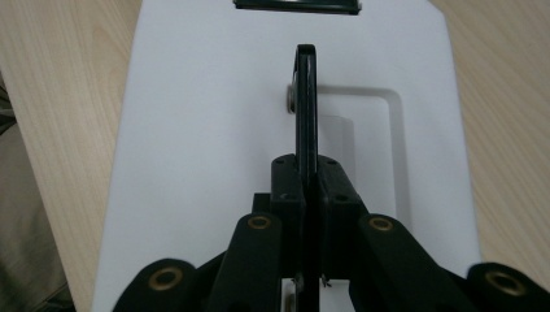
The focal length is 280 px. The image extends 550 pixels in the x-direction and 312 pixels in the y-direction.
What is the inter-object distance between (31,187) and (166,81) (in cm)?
22.1

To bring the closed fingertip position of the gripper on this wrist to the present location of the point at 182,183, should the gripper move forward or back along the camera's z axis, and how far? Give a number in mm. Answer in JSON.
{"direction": "forward", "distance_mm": 21}

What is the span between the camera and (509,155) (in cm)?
21.6

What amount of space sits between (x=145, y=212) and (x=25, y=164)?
241 millimetres

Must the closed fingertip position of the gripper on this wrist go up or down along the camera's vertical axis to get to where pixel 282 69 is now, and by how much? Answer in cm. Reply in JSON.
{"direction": "up", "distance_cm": 5.5}

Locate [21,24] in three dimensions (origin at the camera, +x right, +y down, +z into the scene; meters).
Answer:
(-0.189, -0.098, 0.209)

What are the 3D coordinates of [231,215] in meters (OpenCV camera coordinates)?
(-0.020, 0.028, 0.133)

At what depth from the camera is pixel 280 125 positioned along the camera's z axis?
0.15 metres

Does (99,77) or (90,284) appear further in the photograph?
(99,77)

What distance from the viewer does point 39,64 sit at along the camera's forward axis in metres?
0.20

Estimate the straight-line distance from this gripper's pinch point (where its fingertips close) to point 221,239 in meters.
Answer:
0.05

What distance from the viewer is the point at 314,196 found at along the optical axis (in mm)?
90

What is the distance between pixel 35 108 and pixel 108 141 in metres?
0.06

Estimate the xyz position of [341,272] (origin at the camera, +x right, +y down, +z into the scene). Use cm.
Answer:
(1.9, 3.2, 7.8)

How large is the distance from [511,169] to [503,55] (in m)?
0.10

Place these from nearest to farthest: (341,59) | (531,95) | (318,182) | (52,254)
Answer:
(318,182) < (341,59) < (531,95) < (52,254)

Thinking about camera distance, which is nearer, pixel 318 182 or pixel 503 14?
pixel 318 182

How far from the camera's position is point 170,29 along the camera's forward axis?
0.15 metres

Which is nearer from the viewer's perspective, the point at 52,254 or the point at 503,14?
the point at 503,14

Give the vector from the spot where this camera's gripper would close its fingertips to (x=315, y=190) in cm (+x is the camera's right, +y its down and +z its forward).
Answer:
(0.4, 0.5, -2.2)

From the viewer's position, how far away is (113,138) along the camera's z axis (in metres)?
0.20

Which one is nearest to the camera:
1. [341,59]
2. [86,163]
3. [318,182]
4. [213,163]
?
[318,182]

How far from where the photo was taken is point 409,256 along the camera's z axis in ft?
0.19

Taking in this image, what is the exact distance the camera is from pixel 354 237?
0.07m

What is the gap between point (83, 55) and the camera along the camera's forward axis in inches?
8.17

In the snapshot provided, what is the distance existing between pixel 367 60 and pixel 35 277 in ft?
1.14

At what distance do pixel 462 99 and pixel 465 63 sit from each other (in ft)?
0.11
